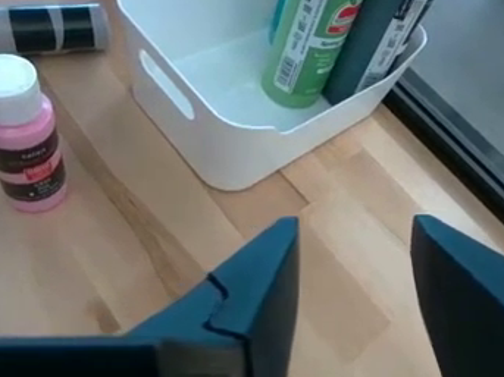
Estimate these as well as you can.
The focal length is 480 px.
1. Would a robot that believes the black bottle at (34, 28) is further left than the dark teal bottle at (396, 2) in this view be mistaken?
no
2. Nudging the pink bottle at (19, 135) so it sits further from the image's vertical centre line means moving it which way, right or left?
left
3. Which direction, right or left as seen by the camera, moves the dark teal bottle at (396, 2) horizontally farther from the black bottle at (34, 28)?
right
